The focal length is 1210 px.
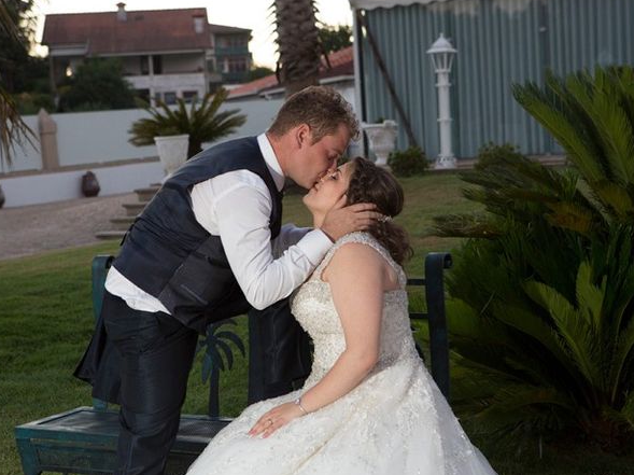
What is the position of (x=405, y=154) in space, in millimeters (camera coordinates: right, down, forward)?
(1187, -1114, 16198)

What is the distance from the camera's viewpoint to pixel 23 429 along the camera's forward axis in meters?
4.59

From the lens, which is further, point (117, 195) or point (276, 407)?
point (117, 195)

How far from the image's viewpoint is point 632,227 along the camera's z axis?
214 inches

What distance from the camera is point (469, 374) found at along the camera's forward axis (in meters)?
5.56

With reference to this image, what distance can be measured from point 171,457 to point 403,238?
1269 millimetres

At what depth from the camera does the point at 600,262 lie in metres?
5.28

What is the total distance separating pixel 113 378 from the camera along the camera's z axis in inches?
164

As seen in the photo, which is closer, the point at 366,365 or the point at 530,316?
the point at 366,365

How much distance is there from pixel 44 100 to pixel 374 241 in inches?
1959

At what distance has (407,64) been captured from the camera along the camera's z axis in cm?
1941

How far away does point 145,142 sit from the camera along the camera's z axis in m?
20.3

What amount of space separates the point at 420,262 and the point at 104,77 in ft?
157

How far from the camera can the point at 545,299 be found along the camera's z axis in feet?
16.7

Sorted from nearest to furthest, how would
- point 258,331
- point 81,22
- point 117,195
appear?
1. point 258,331
2. point 117,195
3. point 81,22

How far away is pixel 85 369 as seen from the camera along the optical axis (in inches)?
168

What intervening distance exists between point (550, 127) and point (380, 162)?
1196 centimetres

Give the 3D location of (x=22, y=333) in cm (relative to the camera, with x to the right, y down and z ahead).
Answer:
(-235, 76, 961)

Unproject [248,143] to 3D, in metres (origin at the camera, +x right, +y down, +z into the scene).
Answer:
(-0.22, -0.30, 3.81)

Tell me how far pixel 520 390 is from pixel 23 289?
23.9 ft

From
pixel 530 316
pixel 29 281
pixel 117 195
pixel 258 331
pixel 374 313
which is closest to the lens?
pixel 374 313

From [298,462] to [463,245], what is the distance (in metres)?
2.46

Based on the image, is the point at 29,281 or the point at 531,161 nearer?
the point at 531,161
